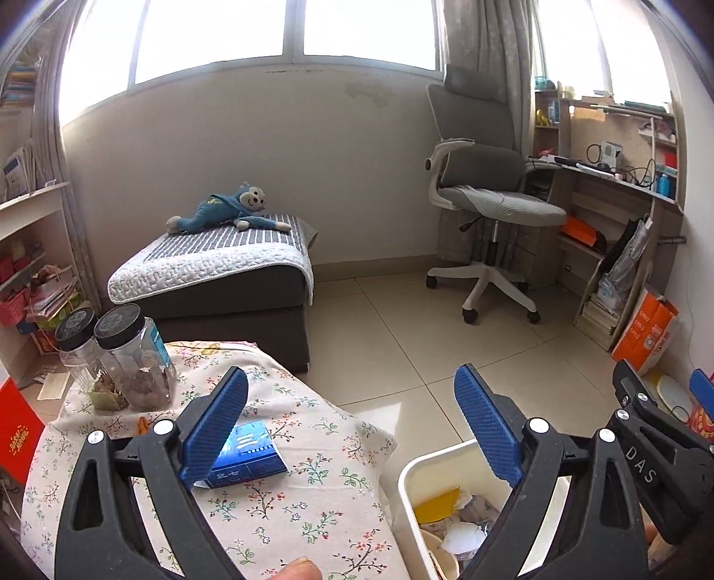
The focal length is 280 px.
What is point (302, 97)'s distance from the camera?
0.93 meters

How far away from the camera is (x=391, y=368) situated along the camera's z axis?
0.82 metres

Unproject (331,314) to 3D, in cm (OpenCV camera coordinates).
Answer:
(-7.9, 7.6, 108.7)

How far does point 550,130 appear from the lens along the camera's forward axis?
3.603 ft

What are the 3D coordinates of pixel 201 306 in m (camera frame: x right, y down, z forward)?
(-0.361, 0.026, 0.595)

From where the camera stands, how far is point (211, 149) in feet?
3.06

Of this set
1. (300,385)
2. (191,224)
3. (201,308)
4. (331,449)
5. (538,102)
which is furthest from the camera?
(538,102)

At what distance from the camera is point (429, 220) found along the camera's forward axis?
4.445 feet

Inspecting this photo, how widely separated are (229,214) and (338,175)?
0.54 metres

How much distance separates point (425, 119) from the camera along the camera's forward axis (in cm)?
109.9

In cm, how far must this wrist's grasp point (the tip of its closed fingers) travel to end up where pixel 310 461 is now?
24.8

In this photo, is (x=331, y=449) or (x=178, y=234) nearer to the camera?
(x=331, y=449)

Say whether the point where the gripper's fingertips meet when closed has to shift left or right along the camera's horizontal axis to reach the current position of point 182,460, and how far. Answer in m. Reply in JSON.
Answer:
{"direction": "left", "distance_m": 0.050}

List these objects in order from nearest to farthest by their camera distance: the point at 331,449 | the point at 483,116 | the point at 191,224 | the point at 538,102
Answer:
the point at 331,449, the point at 191,224, the point at 483,116, the point at 538,102

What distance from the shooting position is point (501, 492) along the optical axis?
330mm

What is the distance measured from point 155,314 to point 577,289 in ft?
6.34

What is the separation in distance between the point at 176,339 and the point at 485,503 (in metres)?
0.81

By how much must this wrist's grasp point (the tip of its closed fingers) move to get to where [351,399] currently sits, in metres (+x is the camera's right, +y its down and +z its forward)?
(0.000, 0.247, 0.582)

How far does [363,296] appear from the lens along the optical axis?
1220mm

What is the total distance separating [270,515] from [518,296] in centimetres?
116.4

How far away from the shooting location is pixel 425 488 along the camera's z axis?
0.32 metres

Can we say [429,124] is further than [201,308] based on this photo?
Yes

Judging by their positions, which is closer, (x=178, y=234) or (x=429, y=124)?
(x=178, y=234)

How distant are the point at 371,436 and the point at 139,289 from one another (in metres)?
0.62

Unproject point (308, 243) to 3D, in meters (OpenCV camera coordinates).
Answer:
(-0.162, -0.195, 1.023)

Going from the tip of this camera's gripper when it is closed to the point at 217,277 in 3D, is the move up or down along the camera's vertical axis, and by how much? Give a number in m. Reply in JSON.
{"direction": "up", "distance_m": 0.074}

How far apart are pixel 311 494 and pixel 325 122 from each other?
1.24 m
